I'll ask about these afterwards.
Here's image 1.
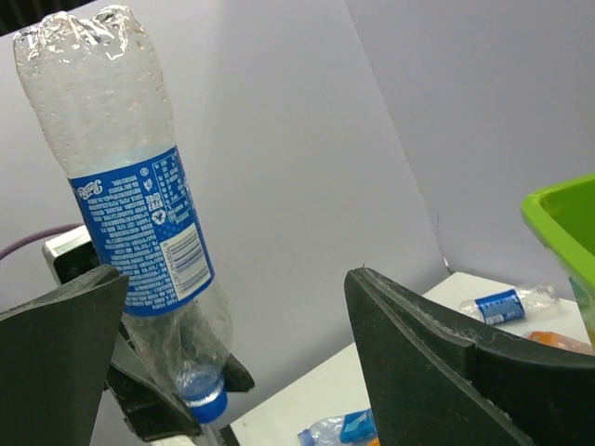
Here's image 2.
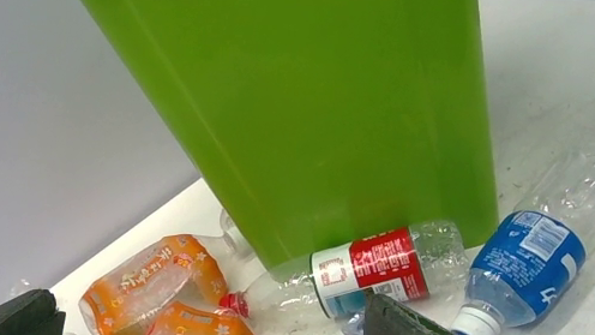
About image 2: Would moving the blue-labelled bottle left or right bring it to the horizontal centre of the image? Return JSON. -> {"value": "left"}
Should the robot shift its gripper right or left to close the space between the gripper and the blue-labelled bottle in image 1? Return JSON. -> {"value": "left"}
